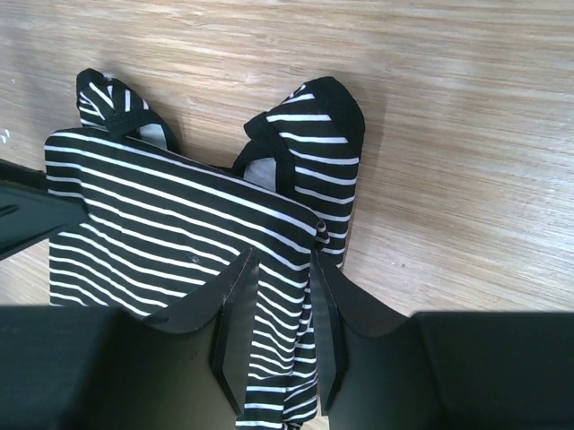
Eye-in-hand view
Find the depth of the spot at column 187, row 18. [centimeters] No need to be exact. 18 centimeters
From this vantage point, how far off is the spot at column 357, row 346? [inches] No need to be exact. 2 inches
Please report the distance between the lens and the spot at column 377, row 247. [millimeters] 174 millimeters
